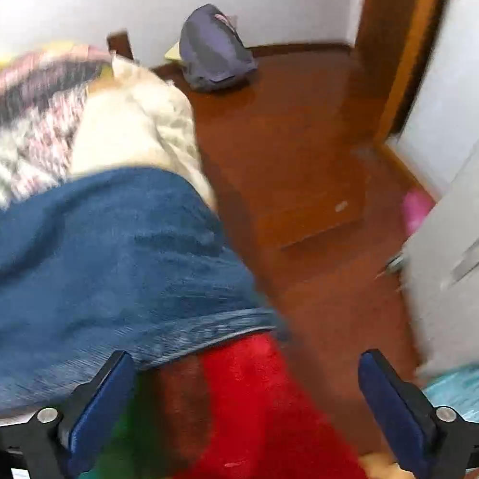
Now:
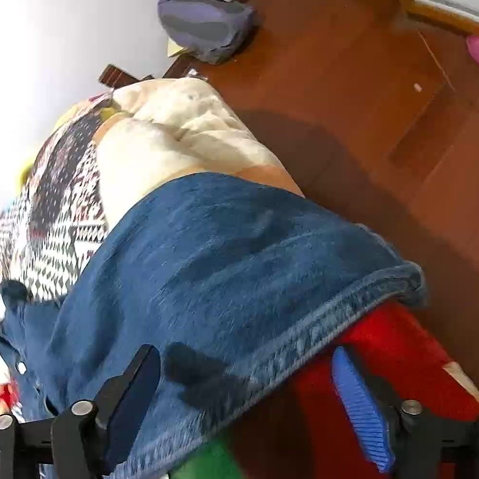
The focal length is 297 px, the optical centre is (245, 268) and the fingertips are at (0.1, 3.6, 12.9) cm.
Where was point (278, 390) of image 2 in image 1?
[186, 357]
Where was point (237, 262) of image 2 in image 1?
[183, 253]
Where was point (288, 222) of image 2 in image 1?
[220, 247]
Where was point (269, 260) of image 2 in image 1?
[206, 264]
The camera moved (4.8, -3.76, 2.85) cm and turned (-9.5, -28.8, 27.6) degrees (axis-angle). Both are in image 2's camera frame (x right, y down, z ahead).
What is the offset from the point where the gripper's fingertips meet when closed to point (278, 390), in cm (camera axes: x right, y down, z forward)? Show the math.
In image 1: (186, 357)
Lens distortion: small
With the camera's turn undone = (186, 357) rotated by (9.5, 28.8, -27.6) degrees = (371, 291)
Shift in y = 291 − 390 = -99 px
Pixels from centre = 291 − 268 = 23 px
Depth = (focal length × move down − pixels from centre × move ahead) ÷ shift = (297 × (-3.76) − 23 × 2.85) ÷ (-99) = (-1116.72 − 65.55) ÷ (-99) = -1182.27 ÷ (-99) = 11.9 cm
Right of the camera ≈ 1.4 cm
Down from the camera ≈ 5.3 cm
Offset = (right, down, depth) − fingertips = (1.4, 5.3, 11.9) − (0.1, 3.6, 12.9) = (1.3, 1.7, -1.0) cm
Is that point where the fingertips would close? maybe
